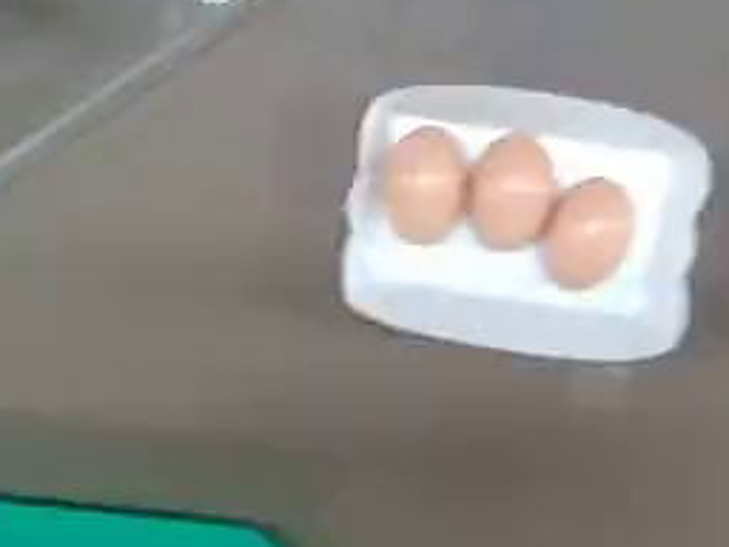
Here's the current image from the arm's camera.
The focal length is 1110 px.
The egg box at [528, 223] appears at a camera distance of 0.537 m.
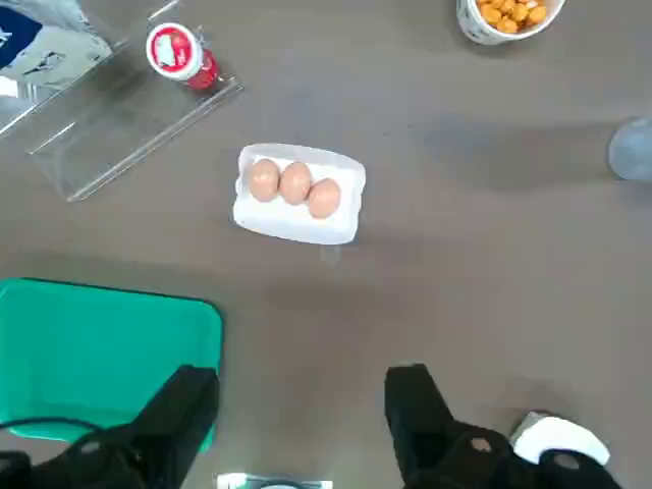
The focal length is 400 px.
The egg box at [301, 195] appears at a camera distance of 0.536 m.
